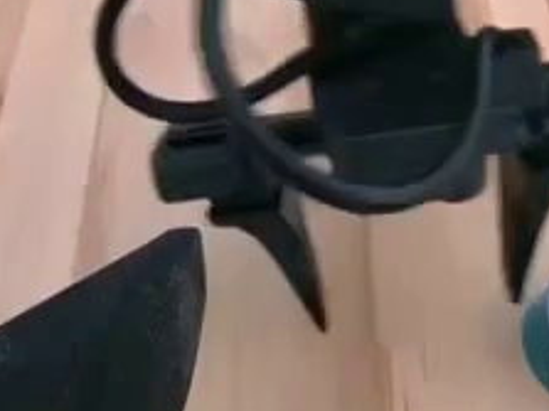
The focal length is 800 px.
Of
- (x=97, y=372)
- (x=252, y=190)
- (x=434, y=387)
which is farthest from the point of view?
(x=434, y=387)

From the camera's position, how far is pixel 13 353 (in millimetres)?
74

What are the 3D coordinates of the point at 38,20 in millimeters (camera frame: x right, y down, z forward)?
(-127, -102, 446)

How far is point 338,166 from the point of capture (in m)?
0.24

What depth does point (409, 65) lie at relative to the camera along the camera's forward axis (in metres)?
0.24

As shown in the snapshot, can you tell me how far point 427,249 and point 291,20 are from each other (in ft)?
0.54

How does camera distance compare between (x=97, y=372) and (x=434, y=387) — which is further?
(x=434, y=387)

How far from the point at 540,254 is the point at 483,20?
168mm

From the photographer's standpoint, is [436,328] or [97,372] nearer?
[97,372]

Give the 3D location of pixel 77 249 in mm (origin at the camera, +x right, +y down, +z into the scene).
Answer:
(-88, 19, 381)

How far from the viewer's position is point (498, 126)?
0.760ft

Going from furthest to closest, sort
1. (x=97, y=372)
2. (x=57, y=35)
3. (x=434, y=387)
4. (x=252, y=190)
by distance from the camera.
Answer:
(x=57, y=35) → (x=434, y=387) → (x=252, y=190) → (x=97, y=372)

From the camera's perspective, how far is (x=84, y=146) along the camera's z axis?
1.344ft

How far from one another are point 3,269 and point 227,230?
0.327 feet

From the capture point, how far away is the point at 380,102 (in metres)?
0.24

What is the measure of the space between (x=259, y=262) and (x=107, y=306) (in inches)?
12.06

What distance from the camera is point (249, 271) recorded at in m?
0.39

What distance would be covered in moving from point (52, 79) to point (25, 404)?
1.253ft

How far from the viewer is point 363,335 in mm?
376

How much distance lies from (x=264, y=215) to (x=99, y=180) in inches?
4.98

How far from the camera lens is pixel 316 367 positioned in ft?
1.20

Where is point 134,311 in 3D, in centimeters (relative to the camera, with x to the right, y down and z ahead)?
(-1.4, 1.0, 8.4)
